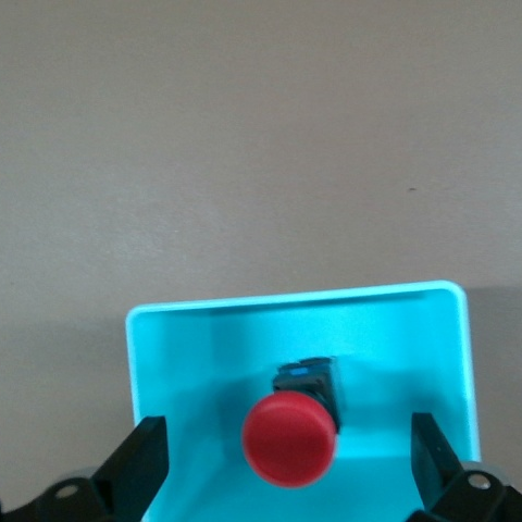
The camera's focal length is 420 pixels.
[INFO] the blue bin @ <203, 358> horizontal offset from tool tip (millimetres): left by 51
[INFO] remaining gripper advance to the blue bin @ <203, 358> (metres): 0.06
